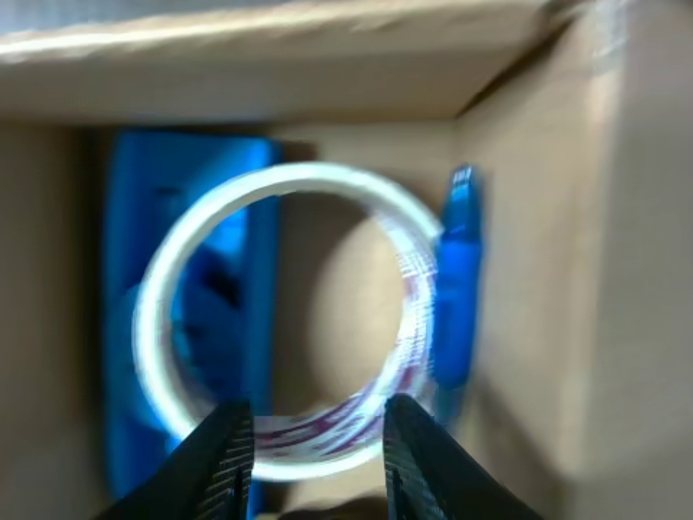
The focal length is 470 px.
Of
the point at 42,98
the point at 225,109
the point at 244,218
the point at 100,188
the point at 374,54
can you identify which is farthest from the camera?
the point at 100,188

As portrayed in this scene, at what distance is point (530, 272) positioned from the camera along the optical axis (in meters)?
0.08

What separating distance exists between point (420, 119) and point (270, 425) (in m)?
0.11

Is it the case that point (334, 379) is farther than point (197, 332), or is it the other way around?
point (334, 379)

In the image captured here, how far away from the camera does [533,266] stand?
3.18 inches

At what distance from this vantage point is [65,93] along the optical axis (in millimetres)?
88

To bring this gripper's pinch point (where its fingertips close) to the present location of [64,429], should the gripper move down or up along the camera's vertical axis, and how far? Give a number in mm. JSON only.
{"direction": "down", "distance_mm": 24}

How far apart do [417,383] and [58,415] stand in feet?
0.40

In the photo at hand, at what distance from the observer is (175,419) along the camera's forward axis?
0.401 ft

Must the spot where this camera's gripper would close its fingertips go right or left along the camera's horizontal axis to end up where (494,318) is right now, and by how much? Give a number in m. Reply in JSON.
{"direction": "right", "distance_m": 0.039}

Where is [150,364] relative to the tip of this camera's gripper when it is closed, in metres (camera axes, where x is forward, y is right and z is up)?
(0.025, -0.045, 0.007)

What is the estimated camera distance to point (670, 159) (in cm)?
6.6

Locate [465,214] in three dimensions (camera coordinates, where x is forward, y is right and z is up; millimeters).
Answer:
(109, 27, 10)

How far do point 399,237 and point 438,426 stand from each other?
73 mm

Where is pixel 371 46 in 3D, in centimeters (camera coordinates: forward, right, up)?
(6.2, 0.3, 2.8)

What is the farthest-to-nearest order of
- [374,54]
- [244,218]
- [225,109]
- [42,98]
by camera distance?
[244,218]
[225,109]
[42,98]
[374,54]

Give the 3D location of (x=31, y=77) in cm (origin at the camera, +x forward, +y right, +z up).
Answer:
(7.2, -5.1, 3.0)

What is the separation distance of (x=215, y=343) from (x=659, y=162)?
12.5cm

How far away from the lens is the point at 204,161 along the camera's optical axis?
0.493 ft

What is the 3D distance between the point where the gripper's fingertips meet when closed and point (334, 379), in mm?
75

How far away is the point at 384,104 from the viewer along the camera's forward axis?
11.2 cm

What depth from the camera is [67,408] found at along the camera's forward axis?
0.16 m

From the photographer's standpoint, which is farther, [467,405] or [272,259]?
[272,259]

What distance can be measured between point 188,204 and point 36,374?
0.07 m

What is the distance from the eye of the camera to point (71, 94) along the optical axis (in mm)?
88

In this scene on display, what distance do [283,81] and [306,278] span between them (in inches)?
3.49
